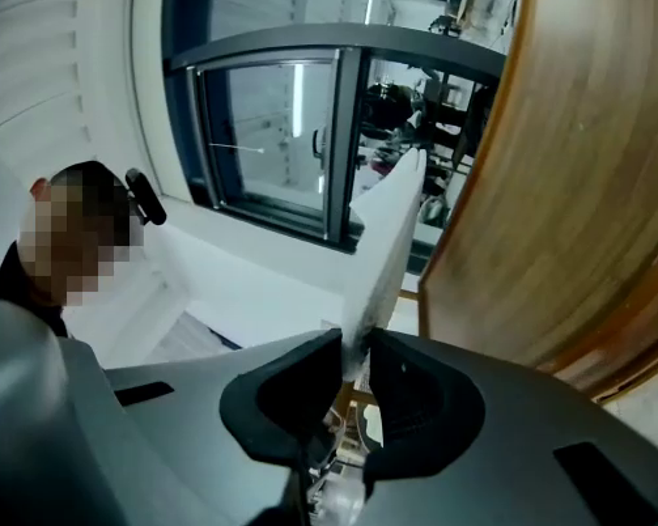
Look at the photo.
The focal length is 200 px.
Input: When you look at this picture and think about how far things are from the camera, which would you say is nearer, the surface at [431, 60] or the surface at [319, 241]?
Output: The surface at [431, 60].
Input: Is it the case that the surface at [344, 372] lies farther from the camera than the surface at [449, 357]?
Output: Yes.
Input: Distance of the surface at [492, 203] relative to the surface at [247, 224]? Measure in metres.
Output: About 1.169 metres.
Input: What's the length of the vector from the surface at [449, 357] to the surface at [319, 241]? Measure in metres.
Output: About 0.985 metres.
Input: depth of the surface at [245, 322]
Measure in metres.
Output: About 1.823 metres.
